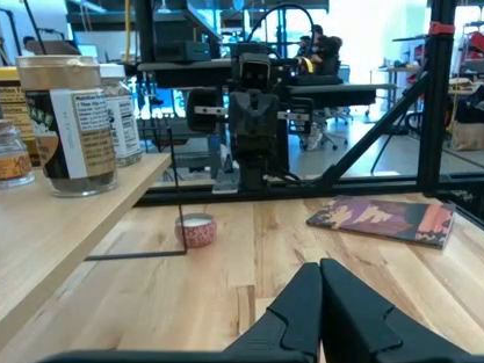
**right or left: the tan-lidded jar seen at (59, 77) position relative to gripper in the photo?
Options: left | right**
left

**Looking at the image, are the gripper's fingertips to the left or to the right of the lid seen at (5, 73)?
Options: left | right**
right

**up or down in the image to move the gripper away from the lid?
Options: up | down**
down

